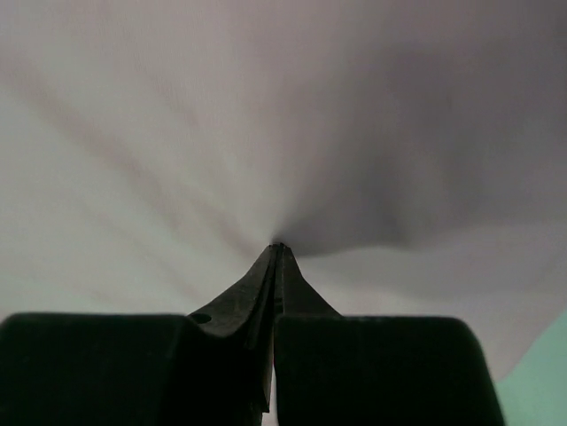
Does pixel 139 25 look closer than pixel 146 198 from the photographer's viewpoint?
Yes

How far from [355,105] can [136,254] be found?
11.8cm

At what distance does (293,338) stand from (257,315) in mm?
49

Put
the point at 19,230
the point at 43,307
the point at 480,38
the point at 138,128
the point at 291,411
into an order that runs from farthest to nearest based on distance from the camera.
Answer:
the point at 43,307 > the point at 19,230 > the point at 138,128 > the point at 480,38 > the point at 291,411

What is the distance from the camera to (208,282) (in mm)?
168

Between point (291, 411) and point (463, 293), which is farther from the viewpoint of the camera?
point (463, 293)

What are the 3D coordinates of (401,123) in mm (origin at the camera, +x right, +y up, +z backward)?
(33, 26, -103)

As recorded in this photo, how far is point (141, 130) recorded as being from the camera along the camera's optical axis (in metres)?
0.115

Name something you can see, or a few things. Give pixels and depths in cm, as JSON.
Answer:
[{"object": "cloth", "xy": [178, 133], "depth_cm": 11.4}]

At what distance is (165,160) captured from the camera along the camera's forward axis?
12.2 cm

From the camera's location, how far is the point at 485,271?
0.141m

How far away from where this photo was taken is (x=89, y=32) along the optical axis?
9.5 cm

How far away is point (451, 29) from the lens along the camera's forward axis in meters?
0.085

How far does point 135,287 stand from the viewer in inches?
6.97

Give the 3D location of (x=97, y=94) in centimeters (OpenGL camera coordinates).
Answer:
(-6.0, 3.6, -10.7)

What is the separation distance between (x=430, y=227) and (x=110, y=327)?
0.114m

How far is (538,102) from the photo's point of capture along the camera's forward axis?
0.312ft

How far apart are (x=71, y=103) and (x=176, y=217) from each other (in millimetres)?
53
